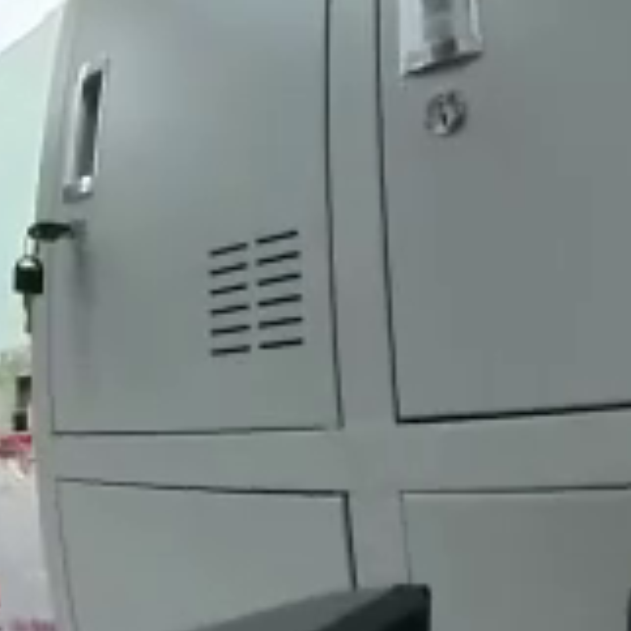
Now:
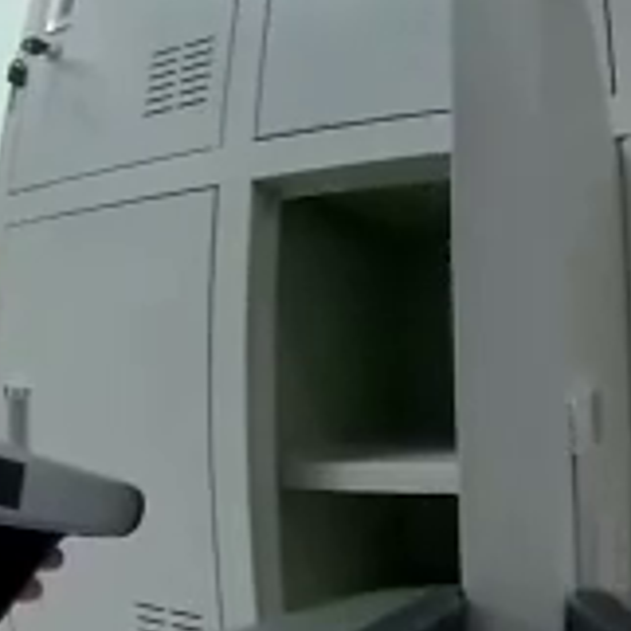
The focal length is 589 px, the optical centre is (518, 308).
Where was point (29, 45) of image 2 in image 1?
[40, 230]
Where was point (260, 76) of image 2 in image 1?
[387, 304]
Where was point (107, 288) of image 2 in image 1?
[205, 609]
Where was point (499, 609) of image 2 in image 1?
moved
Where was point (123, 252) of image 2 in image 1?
[217, 566]
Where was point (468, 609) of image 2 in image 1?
on the gripper
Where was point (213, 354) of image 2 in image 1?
out of view
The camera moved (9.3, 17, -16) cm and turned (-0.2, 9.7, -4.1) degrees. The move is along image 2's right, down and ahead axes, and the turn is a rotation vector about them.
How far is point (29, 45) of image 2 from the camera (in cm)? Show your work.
In image 1: (40, 230)
Lens distortion: too large to triangulate
Depth by eye ≈ 43.5 cm
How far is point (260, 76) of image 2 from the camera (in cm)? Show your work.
In image 1: (387, 304)
Lens distortion: too large to triangulate
Depth by eye ≈ 41.2 cm
